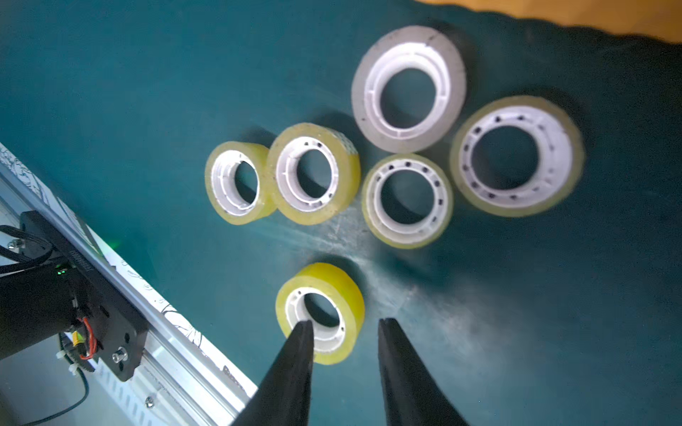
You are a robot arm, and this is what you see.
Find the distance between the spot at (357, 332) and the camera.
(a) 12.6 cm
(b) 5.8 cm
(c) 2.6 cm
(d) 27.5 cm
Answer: a
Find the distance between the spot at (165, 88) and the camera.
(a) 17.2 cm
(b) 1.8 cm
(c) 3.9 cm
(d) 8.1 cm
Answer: a
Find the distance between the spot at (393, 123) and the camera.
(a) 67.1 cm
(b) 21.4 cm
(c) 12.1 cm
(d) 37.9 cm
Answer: c
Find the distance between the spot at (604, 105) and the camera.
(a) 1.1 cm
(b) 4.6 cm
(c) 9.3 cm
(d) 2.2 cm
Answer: c
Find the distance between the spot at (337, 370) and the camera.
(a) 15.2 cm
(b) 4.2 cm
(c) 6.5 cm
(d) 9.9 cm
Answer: a
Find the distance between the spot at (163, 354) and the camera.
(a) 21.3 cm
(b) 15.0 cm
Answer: a
